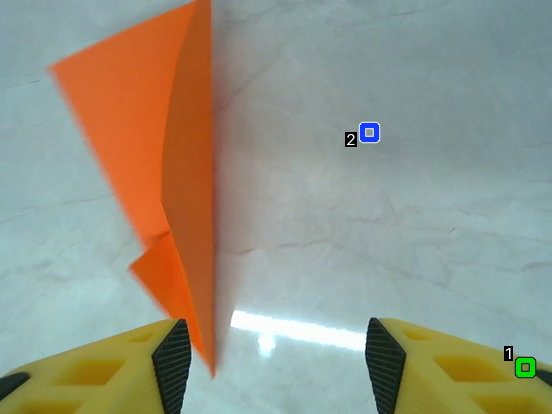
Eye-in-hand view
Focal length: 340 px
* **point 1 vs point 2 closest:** Point 1
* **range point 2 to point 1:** 125 millimeters
